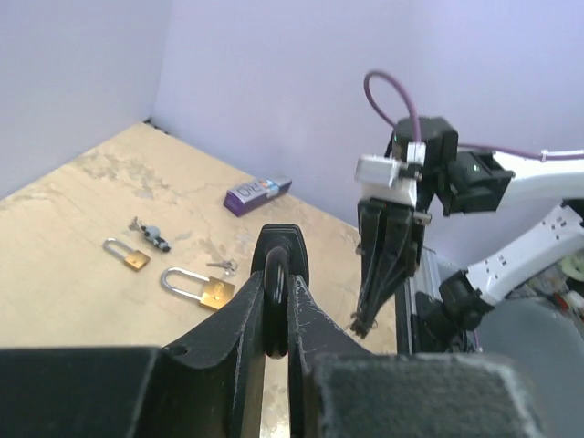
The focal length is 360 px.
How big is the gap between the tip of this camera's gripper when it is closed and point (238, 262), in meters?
0.516

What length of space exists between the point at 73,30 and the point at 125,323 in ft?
1.446

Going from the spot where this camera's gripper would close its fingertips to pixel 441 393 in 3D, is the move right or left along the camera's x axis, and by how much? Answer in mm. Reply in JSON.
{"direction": "right", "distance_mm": 21}

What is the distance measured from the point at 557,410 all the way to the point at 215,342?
0.896 metres

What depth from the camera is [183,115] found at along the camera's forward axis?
0.890 meters

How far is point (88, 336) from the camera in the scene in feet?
1.471

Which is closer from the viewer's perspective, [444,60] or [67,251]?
[67,251]

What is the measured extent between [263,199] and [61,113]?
399mm

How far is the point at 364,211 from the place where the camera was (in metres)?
0.388

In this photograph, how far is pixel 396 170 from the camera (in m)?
0.339

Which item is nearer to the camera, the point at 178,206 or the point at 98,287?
the point at 98,287

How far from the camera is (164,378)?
0.042 m

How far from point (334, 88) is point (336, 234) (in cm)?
33.1

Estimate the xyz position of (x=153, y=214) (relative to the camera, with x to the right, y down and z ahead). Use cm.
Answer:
(-26.4, -1.3, 65.0)

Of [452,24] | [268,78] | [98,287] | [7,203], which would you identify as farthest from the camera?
[268,78]

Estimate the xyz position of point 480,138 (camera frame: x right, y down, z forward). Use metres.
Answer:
(0.400, -0.183, 0.774)

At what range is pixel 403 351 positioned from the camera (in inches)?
25.98

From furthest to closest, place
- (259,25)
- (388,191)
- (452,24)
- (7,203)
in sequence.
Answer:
(259,25)
(452,24)
(7,203)
(388,191)

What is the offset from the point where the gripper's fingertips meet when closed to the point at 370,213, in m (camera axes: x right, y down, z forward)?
(0.087, -0.033, 0.234)

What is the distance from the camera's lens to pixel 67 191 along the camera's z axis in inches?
23.84

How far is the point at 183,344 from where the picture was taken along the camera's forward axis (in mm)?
76

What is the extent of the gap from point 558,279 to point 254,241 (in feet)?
2.779

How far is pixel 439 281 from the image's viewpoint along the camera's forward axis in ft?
2.871

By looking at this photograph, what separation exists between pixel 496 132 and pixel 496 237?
290 millimetres

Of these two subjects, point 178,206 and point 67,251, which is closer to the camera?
point 67,251

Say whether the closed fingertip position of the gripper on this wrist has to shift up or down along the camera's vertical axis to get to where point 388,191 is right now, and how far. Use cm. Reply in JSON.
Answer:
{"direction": "up", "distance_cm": 5.7}

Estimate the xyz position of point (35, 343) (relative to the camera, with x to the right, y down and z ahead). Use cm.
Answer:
(-31.2, 14.5, 41.8)
